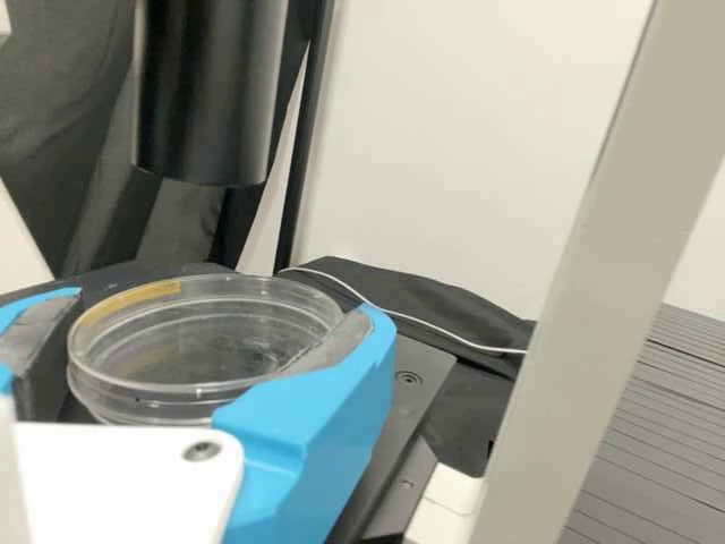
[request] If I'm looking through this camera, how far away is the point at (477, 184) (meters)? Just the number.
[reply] 0.928
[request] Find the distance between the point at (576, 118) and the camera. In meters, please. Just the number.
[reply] 0.836
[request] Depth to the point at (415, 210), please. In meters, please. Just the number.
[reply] 0.993
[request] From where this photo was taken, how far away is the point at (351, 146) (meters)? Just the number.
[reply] 1.013
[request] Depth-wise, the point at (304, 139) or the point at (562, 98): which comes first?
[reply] point at (562, 98)
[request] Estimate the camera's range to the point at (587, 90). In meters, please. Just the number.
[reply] 0.820
